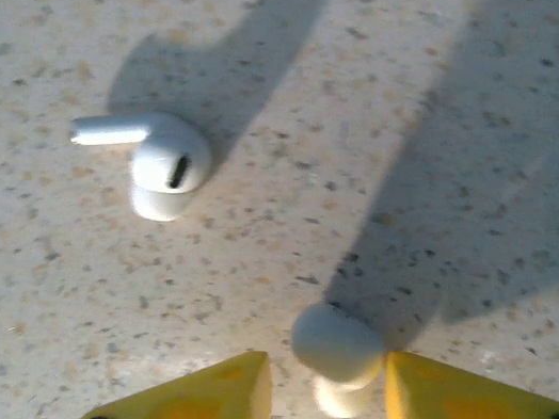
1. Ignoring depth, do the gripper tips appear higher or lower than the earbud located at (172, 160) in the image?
lower
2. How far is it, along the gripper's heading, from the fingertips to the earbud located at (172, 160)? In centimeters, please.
1.1 centimeters
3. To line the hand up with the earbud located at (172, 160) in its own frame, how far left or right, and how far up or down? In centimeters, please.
left by 3.1 centimeters, then up by 4.6 centimeters
